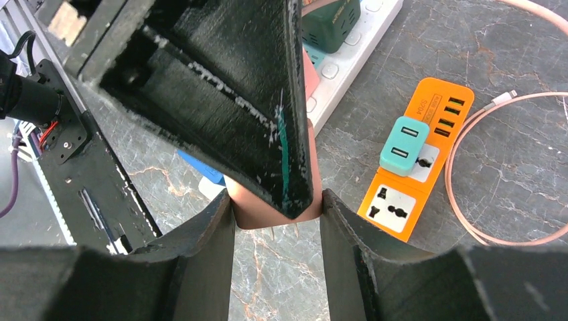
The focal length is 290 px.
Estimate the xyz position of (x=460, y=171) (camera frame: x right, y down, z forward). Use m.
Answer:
(0.170, 0.010, 0.274)

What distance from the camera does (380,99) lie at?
31.0 cm

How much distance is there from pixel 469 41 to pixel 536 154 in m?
0.126

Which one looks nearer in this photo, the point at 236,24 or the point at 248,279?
the point at 236,24

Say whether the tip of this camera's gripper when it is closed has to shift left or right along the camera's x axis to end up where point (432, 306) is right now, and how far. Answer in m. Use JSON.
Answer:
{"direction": "right", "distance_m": 0.025}

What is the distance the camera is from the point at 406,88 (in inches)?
11.95

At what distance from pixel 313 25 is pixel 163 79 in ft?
0.712

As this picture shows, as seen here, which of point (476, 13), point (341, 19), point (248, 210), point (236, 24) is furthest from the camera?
point (476, 13)

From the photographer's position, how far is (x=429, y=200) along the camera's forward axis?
27.8 centimetres

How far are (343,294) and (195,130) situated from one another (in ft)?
0.228

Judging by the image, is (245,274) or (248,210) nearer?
(248,210)

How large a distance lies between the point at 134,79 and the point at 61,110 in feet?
1.574

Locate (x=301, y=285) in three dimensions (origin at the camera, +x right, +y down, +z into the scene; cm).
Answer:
(1.9, 13.0, 30.1)

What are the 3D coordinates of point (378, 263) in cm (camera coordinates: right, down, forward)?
(1.9, 2.0, 5.8)

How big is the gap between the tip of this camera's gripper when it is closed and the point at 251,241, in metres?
0.195

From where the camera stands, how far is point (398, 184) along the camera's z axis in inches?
10.24

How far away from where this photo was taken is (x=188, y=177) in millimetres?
369

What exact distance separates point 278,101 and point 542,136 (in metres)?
0.287

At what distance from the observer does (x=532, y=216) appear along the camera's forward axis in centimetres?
25.1

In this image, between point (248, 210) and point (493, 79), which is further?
point (493, 79)

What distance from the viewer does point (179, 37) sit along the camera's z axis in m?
0.083

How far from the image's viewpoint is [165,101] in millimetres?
88

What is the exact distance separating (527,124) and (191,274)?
32.1 centimetres

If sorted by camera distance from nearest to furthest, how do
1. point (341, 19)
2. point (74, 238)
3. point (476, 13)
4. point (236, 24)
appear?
point (236, 24), point (341, 19), point (476, 13), point (74, 238)

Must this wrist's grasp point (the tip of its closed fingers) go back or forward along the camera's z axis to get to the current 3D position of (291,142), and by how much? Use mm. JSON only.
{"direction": "back", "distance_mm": 50}

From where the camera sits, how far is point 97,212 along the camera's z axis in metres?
0.402

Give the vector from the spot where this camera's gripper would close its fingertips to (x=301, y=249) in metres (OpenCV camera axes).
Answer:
(0.022, 0.077, 0.158)
